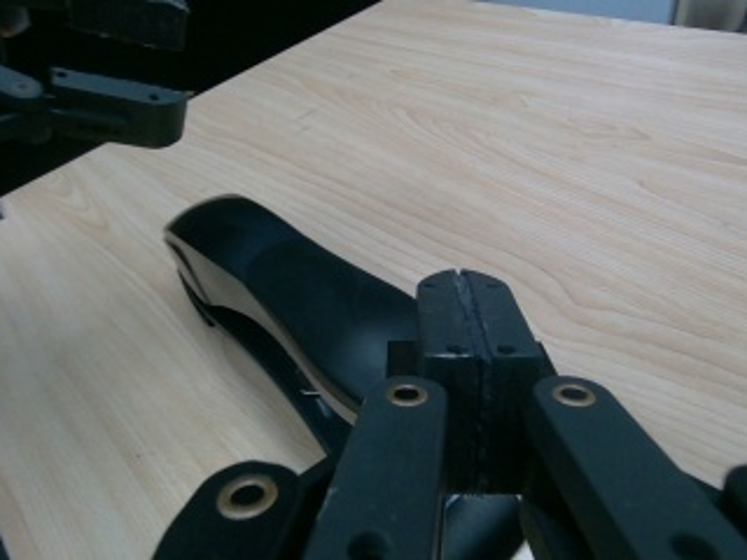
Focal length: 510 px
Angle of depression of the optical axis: 44°
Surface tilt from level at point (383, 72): 0°
